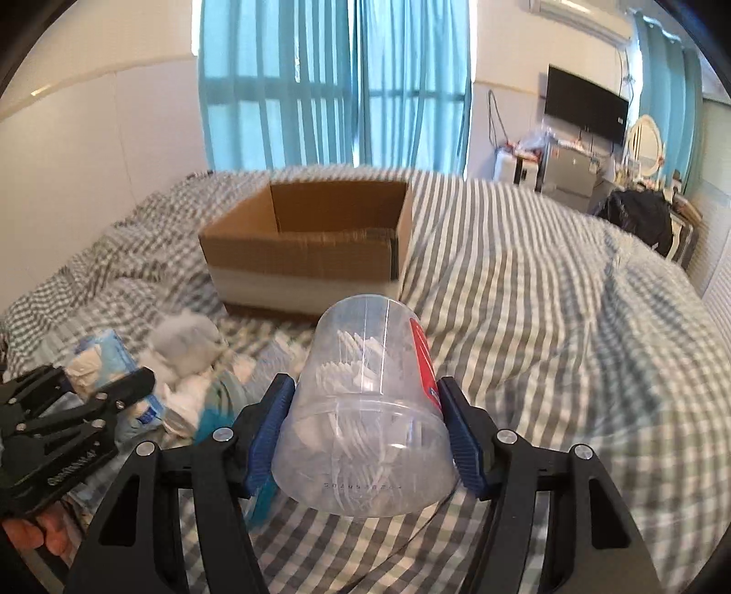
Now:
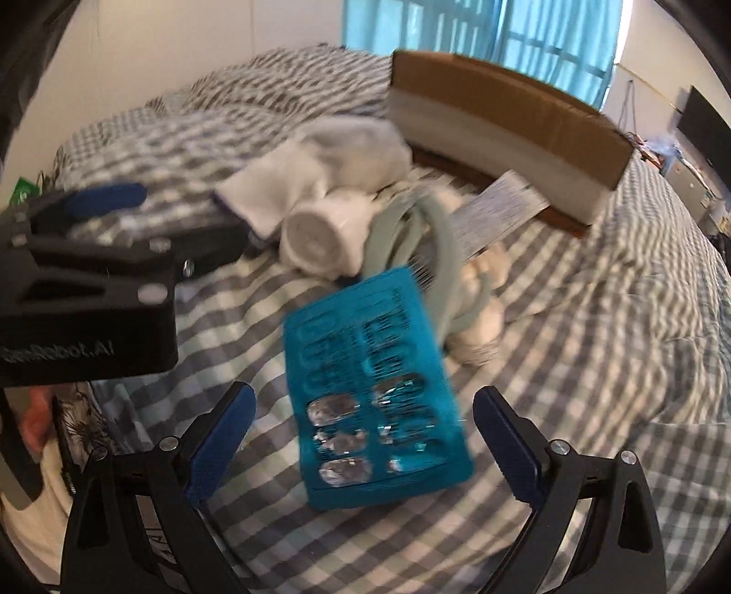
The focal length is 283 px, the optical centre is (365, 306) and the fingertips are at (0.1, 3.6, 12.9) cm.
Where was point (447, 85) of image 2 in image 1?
[234, 256]
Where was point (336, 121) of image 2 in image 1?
[165, 331]
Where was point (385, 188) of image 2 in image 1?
[211, 365]
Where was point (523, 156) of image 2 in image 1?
[305, 290]
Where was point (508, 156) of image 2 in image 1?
[298, 295]
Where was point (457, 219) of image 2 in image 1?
[251, 384]
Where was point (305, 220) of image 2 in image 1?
[168, 412]
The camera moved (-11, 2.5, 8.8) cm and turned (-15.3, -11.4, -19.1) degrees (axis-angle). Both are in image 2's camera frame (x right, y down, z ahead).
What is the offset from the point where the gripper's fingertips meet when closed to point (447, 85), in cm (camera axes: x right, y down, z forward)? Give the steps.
Same point in image 1: (234, 256)
Lens distortion: too large to triangulate
Estimated depth ≈ 16.6 cm
Right of the camera ≈ 6.6 cm
Down from the camera ≈ -17.6 cm
From the fingertips = (right, down, depth) − fingertips = (6.6, -17.6, 16.6) − (0.1, 3.6, 12.9) = (6.5, -21.2, 3.7) cm
Between the fingers? no
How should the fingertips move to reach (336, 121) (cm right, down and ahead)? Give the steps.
Same point in image 1: (165, 331)
Lens distortion: too large to triangulate
Estimated depth ≈ 15.3 cm
Right of the camera ≈ -1.9 cm
Down from the camera ≈ -12.0 cm
From the fingertips = (right, down, depth) − fingertips = (-1.9, -12.0, 15.3) − (0.1, 3.6, 12.9) = (-2.0, -15.6, 2.4) cm
Between the fingers? no
